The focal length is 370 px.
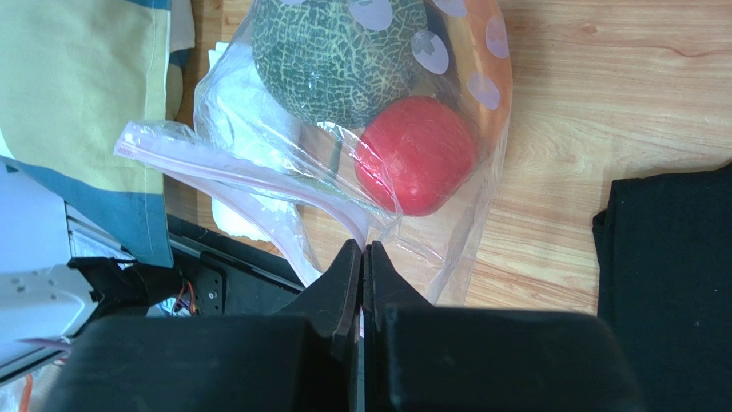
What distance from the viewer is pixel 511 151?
0.968 feet

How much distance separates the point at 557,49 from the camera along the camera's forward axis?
0.266m

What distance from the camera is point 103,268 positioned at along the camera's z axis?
441mm

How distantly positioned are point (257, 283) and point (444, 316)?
18.44 inches

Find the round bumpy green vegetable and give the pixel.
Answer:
(337, 52)

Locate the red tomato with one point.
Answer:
(415, 154)

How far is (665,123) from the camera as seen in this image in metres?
0.246

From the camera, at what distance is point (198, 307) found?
20.90 inches

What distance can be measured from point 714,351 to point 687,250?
71mm

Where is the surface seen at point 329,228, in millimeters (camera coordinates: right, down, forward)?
(-34, 26, 398)

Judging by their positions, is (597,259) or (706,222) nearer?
(706,222)

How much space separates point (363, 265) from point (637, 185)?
229 mm

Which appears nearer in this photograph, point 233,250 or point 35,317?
point 35,317

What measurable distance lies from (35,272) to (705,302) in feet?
1.879

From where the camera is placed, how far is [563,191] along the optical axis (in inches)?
11.18

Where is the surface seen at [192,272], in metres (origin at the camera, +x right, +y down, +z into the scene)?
(-0.238, 0.095, 0.517)

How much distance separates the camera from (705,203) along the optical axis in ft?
0.769

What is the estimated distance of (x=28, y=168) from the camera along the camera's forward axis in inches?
16.42

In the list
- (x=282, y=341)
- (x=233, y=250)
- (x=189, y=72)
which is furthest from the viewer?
(x=233, y=250)
